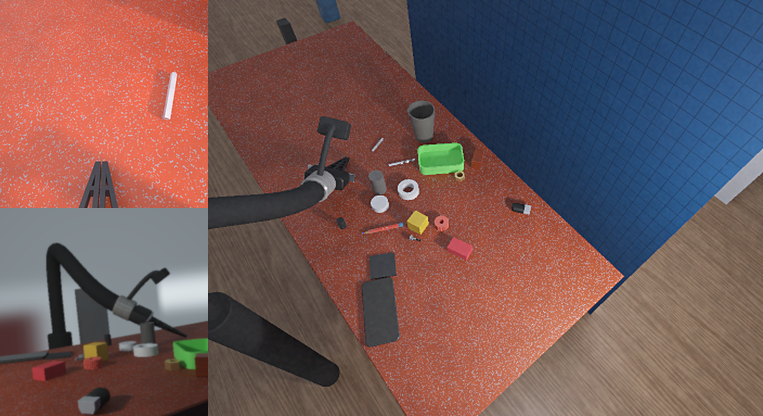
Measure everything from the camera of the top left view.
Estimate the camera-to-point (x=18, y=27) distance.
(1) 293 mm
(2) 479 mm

(1) 293 mm

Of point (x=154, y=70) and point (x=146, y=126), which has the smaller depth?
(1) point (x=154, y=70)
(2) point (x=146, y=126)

(2) point (x=146, y=126)

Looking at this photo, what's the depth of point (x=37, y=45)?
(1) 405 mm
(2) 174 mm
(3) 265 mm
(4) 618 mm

(3) 265 mm

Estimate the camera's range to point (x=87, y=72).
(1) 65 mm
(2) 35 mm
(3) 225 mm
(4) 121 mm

(3) 225 mm

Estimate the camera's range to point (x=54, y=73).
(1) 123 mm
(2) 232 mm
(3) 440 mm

(2) 232 mm

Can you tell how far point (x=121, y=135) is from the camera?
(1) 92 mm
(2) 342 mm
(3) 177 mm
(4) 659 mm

(3) 177 mm

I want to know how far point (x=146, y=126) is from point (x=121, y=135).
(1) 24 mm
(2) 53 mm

(1) 24 mm

